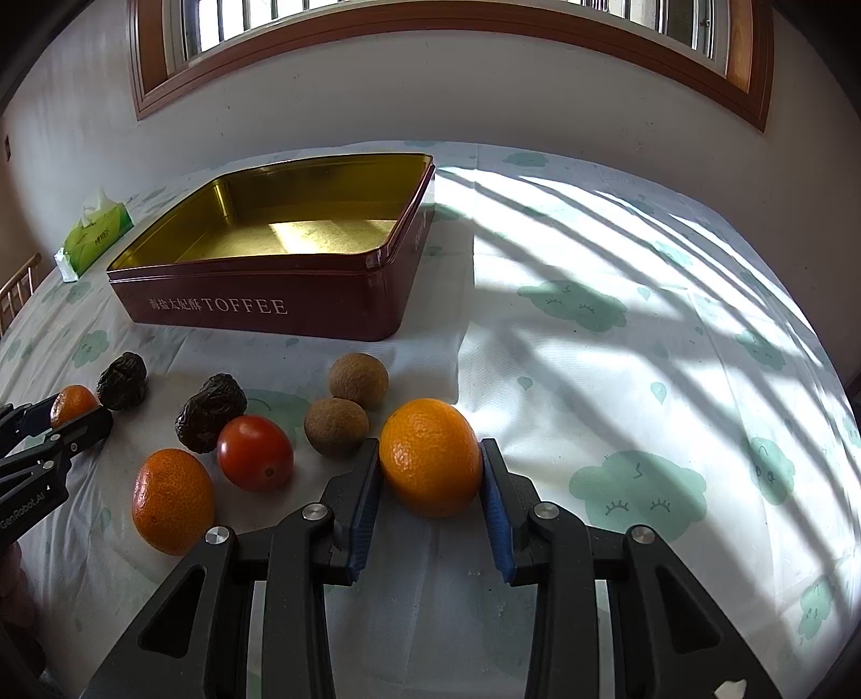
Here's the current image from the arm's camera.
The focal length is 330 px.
(1) Going straight to the red tomato at pixel (255,452) from the smooth orange fruit at pixel (429,445), does the wrist move toward the image's left or right side?
1: right
2: left
Solution: 2
(2) Turning the picture a quarter turn counterclockwise, is the red tomato at pixel (255,452) then below or above the smooth orange fruit at pixel (429,445)?
1: above
2: below
Solution: 2
